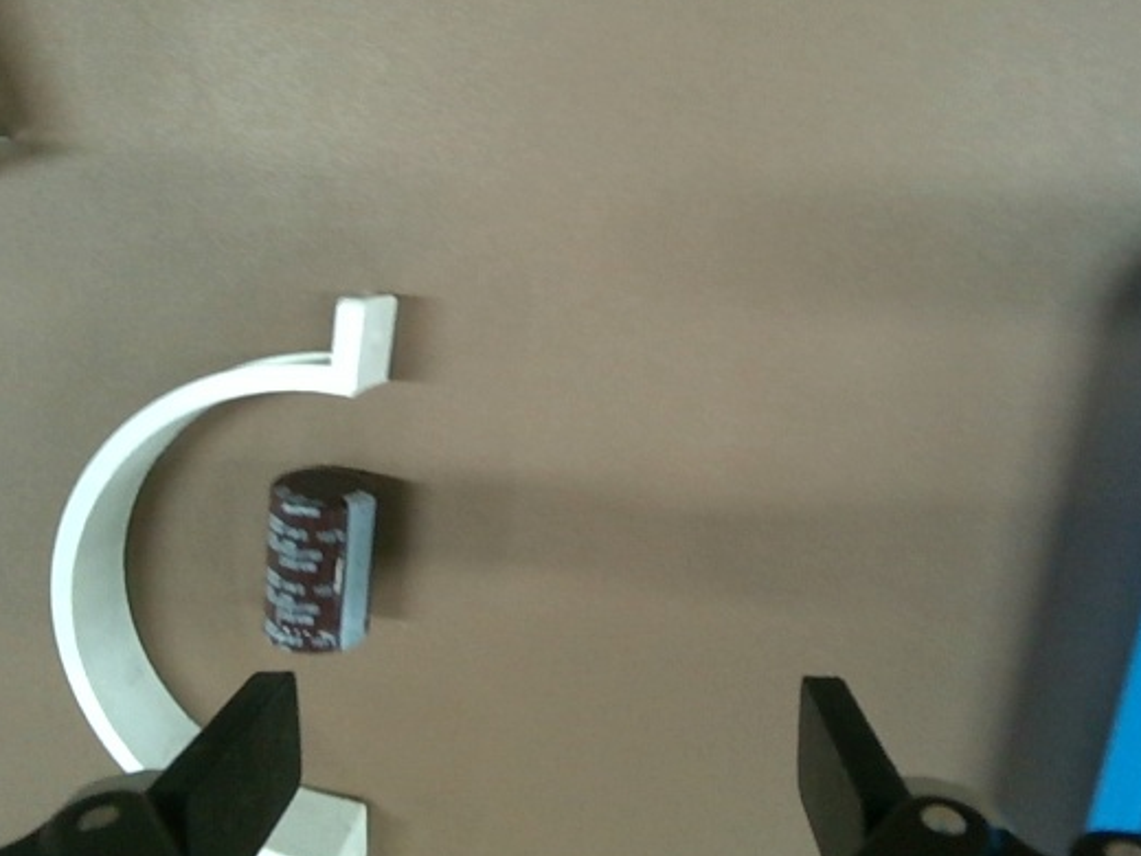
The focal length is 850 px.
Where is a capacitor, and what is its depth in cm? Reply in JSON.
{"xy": [317, 558], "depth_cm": 23.0}
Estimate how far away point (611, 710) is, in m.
0.27
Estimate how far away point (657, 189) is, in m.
0.23
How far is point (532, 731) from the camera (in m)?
0.27
